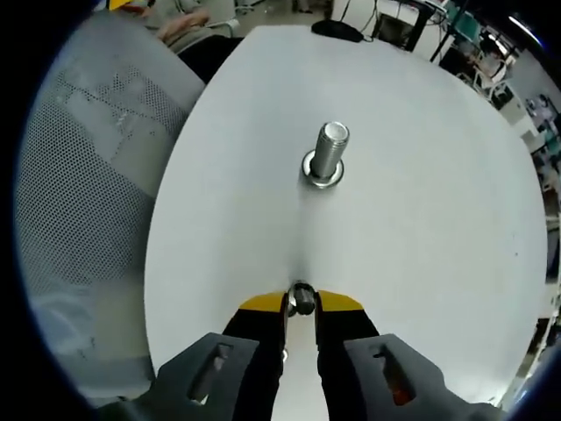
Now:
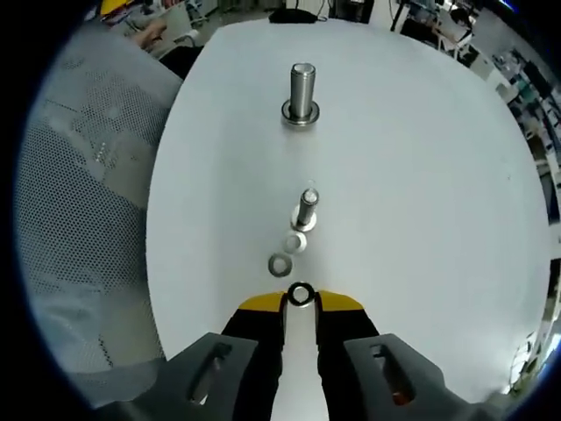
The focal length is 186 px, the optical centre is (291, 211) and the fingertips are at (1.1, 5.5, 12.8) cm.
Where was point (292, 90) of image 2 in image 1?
[317, 150]
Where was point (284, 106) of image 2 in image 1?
[305, 158]
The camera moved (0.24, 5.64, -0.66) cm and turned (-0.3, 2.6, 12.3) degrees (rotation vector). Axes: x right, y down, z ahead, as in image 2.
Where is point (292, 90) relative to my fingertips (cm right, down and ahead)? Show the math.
Same point in image 1: (317, 150)
Lens distortion: too large to triangulate
Depth: about 13.4 cm
Right of the camera: about 0.0 cm
Down from the camera: about -10.3 cm
Offset = (right, down, depth) - fingertips = (0.0, -10.3, 13.4) - (1.1, 5.5, 12.8) = (-1.1, -15.8, 0.6) cm
Is that point where the fingertips would close? no
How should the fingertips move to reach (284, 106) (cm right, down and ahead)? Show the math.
Same point in image 1: (305, 158)
Lens distortion: too large to triangulate
Depth: about 16.6 cm
Right of the camera: about -0.7 cm
Down from the camera: about -10.6 cm
Offset = (right, down, depth) - fingertips = (-0.7, -10.6, 16.6) - (1.1, 5.5, 12.8) = (-1.8, -16.1, 3.8) cm
Is that point where the fingertips would close? no
